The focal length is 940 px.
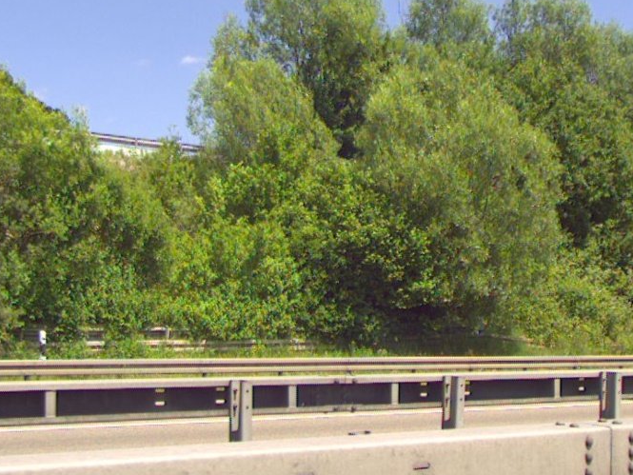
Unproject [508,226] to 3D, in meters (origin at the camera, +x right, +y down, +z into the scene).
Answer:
(5.89, -0.30, 29.57)

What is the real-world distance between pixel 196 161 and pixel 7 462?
23.8 m

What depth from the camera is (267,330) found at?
2649 cm

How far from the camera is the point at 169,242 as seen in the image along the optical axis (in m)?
25.5

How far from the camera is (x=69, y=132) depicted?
23.0 m

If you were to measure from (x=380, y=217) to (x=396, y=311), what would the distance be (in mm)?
3763

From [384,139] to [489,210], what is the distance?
4.69m

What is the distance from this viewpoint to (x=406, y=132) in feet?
94.3

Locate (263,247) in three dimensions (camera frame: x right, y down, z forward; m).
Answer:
(-1.58, 0.27, 27.35)

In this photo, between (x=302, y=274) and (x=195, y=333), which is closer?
(x=195, y=333)

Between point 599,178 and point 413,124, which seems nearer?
point 413,124

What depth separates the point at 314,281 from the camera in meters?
27.4

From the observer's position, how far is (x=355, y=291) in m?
27.5

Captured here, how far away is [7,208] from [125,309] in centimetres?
381

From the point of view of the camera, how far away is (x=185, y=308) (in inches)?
983

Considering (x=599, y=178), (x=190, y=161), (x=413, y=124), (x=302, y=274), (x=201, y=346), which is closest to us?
(x=201, y=346)

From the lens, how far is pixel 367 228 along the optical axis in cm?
2724

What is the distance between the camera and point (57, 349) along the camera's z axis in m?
22.1

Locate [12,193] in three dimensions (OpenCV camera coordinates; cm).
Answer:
(-716, -100, 2177)

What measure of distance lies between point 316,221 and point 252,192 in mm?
2400

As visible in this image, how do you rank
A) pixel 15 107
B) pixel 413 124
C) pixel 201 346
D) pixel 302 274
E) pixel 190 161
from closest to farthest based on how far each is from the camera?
pixel 15 107, pixel 201 346, pixel 302 274, pixel 413 124, pixel 190 161

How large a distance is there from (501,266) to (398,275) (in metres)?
3.28

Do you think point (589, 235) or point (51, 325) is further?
point (589, 235)
